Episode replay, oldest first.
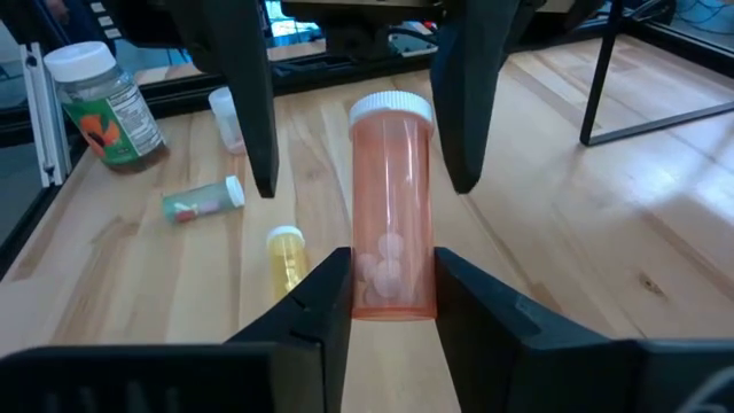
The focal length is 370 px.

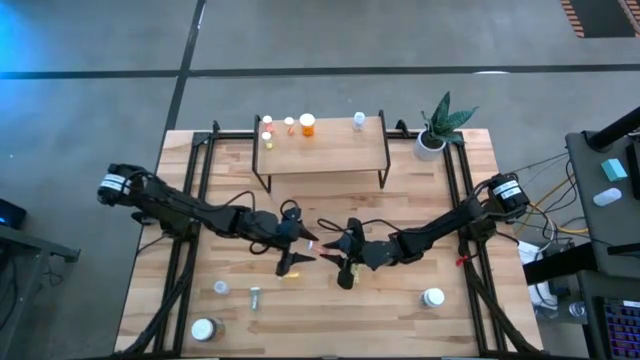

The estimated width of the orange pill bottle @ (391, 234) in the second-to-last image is 0.021 m.
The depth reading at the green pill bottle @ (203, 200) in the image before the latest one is 0.313 m.
